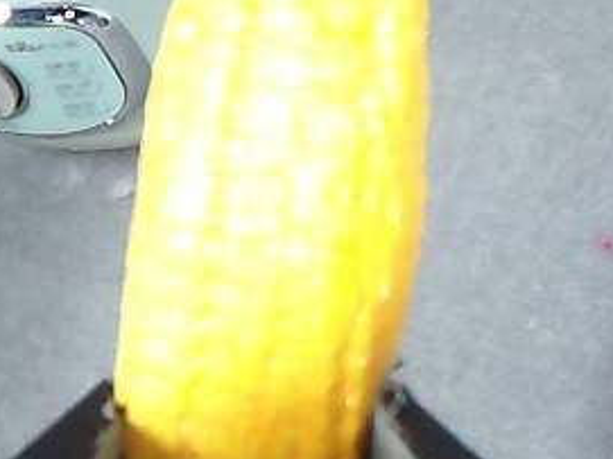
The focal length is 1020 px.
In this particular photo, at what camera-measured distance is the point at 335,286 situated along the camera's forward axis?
0.370 ft

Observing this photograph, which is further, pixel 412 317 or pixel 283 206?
pixel 412 317

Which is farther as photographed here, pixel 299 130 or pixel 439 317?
pixel 439 317

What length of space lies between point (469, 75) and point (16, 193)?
20.7 centimetres

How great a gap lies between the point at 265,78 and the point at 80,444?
4.4 cm

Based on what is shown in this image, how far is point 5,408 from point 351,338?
327 mm

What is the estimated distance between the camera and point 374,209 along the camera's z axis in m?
0.113

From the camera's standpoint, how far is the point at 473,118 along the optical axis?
0.439 meters

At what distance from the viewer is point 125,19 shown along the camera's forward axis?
356 millimetres

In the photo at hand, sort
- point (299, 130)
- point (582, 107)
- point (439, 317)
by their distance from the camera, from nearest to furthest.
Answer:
1. point (299, 130)
2. point (439, 317)
3. point (582, 107)

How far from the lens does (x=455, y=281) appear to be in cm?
41.0

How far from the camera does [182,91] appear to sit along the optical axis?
0.115m

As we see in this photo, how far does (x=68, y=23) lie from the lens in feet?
1.155

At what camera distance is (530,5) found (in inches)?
18.09

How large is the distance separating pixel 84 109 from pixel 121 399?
284 mm

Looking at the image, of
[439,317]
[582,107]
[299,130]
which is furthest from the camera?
[582,107]

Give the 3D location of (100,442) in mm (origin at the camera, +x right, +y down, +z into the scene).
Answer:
(-22, 23, 109)

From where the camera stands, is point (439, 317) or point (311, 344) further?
point (439, 317)

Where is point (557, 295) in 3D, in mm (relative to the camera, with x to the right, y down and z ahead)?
(97, 25, 403)

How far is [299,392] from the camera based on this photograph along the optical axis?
0.374 feet

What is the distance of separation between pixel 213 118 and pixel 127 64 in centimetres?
26.9

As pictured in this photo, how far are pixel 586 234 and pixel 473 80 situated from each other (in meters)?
0.085

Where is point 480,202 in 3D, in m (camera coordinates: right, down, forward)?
(0.071, -0.011, 0.423)
